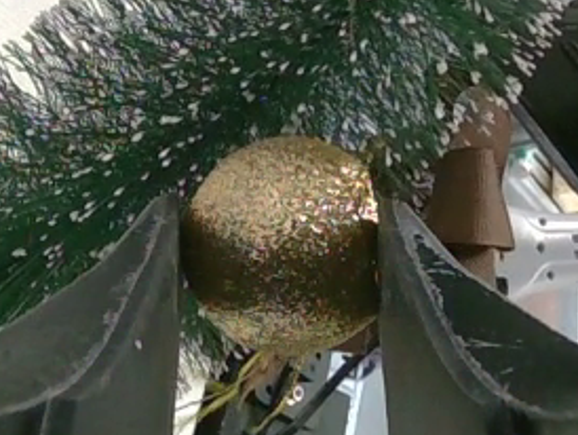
What's the camera's distance to the gold glitter ball @ (x=281, y=248)? [cm] Digits only.
13.6

I'd like the distance from the camera to the tree @ (x=353, y=9). [cm] Digits only.
17.2

Which of the two, the spot at pixel (x=444, y=85) or the spot at pixel (x=315, y=395), is further from the camera?
spot at pixel (x=315, y=395)

Please tell me whether the spot at pixel (x=517, y=195) or the spot at pixel (x=3, y=292) is farther from the camera.
spot at pixel (x=517, y=195)

How far is the gold glitter ball @ (x=281, y=248) to the tree @ (x=353, y=9)? [cm] Digits only.
6.2

Straight-line distance, the spot at pixel (x=30, y=260) to the spot at pixel (x=24, y=381)? [cm] Digits only.
16.1

Measure the straight-line distance from the spot at pixel (x=3, y=292) to the spot at pixel (x=444, y=85). [cm] Digits only.
13.6

